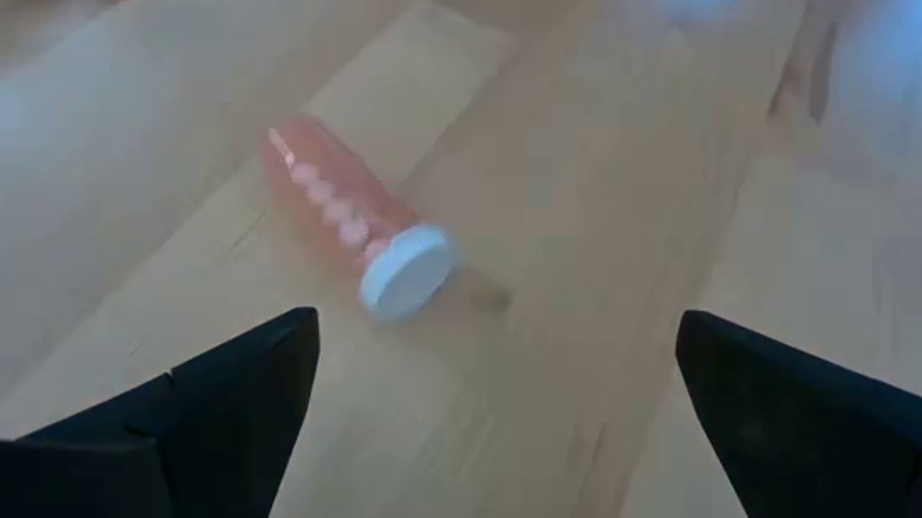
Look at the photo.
Question: Width of the white round cap please. I need it in inches. Answer in a sentence.
Answer: It's about 1.1 inches across.

Question: distance from camera to the small pink plastic bottle in inches? Tell me briefly.
Answer: 6.2 inches or so.

Question: Compute the norm of the vector from the white round cap at (408, 268) to the small pink plastic bottle at (338, 209). I need it in inches. Answer in a sentence.
Answer: It comes to 1.3 inches.

Question: Tell me how far into the scene the white round cap sits, measured from the camera. I need it in inches. Tell me briefly.
Answer: 5.4 inches or so.

